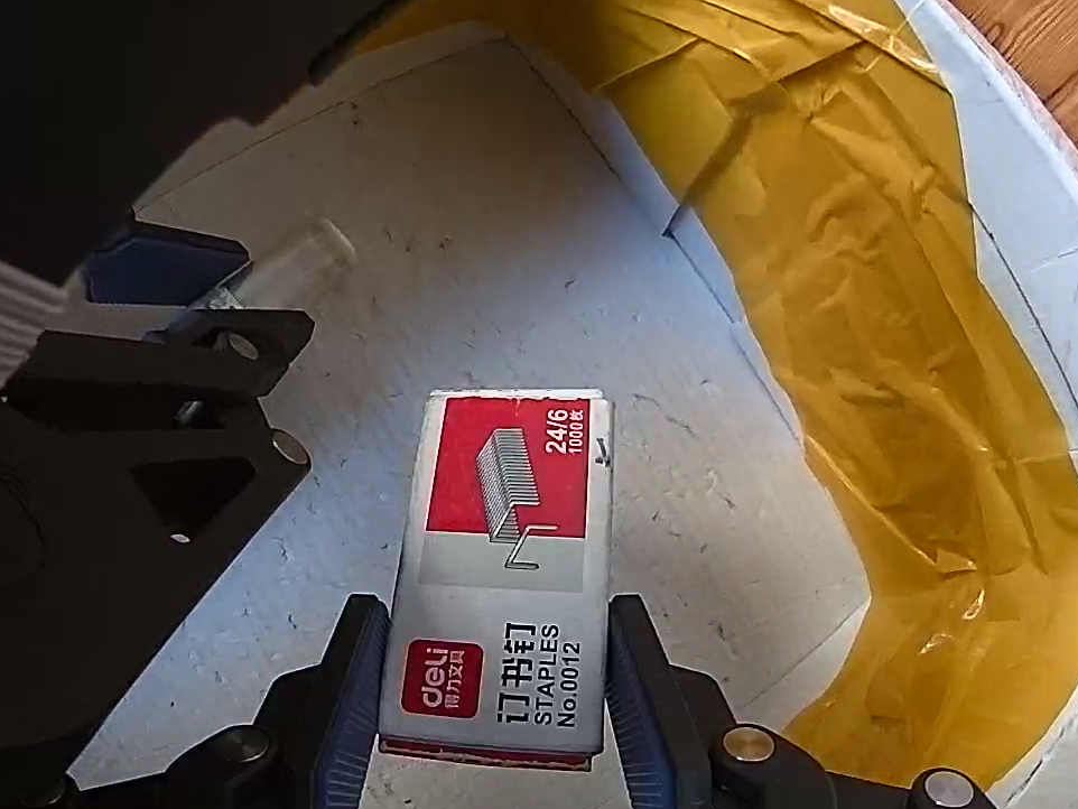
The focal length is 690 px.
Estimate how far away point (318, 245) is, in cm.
18.3
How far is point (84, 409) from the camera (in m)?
0.073
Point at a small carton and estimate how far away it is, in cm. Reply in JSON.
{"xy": [495, 649], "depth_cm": 11.0}
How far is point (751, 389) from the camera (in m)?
0.186
